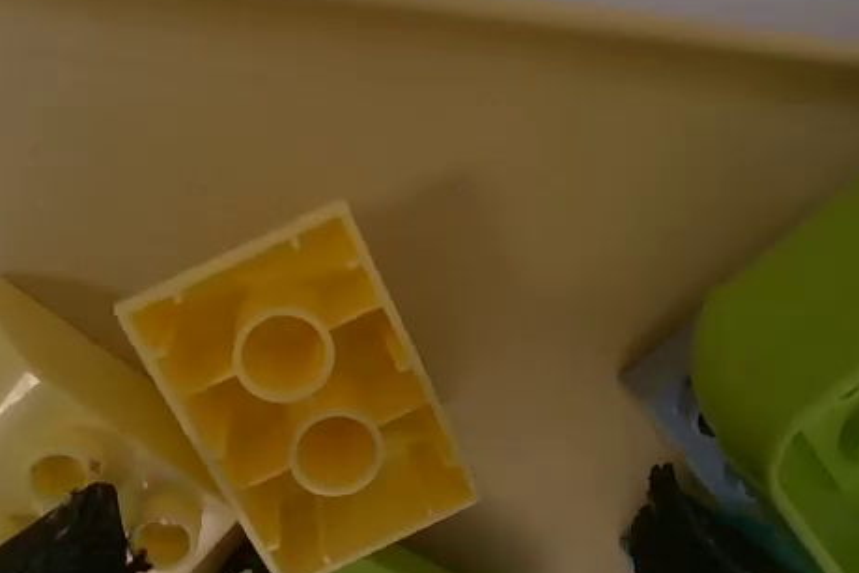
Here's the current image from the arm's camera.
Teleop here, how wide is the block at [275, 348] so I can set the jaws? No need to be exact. About 3cm.
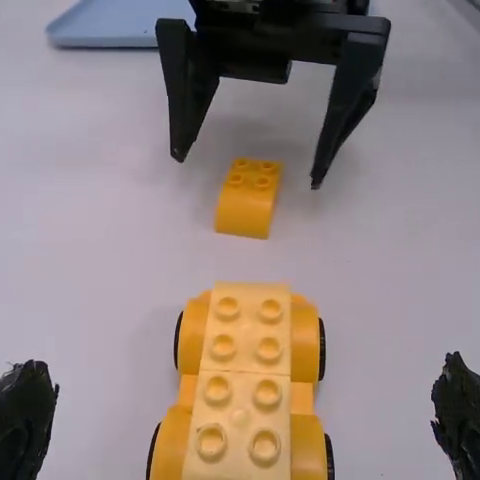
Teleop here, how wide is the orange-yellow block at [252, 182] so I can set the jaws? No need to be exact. About 3cm.
